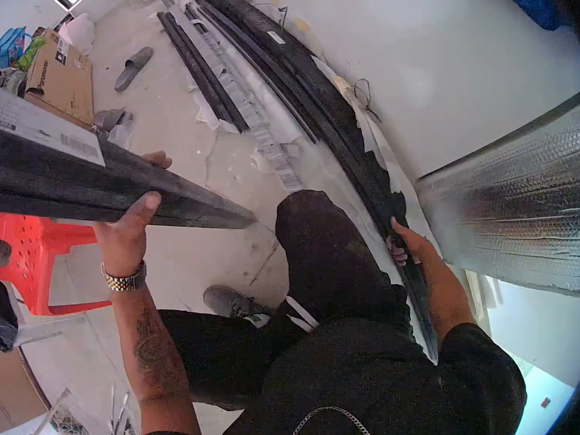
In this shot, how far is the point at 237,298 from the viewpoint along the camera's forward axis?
718mm

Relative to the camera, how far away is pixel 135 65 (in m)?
0.802

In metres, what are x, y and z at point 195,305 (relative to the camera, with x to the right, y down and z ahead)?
(-0.329, 0.317, 0.752)

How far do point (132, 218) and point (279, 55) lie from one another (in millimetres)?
859

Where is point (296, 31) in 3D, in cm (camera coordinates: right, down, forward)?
(5.7, -77.8, 76.5)

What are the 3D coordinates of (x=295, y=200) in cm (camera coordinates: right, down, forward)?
(1.5, -4.5, 61.1)

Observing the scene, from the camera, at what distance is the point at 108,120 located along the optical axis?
77.2 cm

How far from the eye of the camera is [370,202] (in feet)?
2.405

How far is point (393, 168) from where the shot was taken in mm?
685

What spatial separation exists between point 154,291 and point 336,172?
31.31 inches

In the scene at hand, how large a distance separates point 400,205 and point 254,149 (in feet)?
1.701

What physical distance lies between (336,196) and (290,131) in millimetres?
268

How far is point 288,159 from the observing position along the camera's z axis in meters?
0.761

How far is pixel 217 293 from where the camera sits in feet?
2.378

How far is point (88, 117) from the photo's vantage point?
29.45 inches

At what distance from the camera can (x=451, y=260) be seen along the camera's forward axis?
0.655 metres
